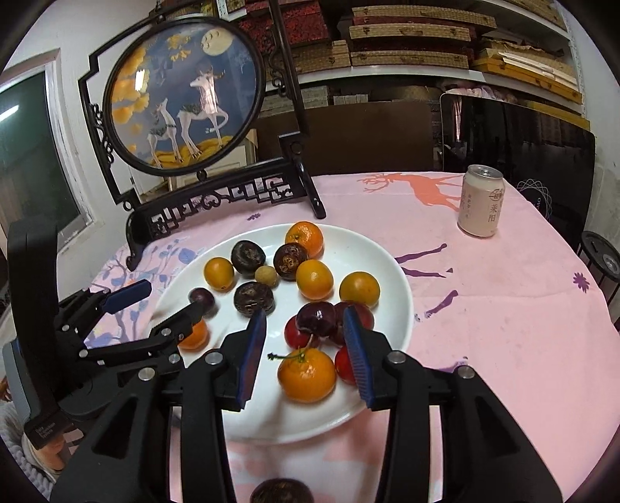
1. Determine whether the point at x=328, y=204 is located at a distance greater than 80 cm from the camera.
no
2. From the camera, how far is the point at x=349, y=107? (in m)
0.893 m
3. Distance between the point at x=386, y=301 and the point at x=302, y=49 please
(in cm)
109.4 cm
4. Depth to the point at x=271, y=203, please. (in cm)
46.1 cm
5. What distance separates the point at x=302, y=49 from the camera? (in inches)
30.0 in
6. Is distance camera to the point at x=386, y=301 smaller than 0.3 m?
yes
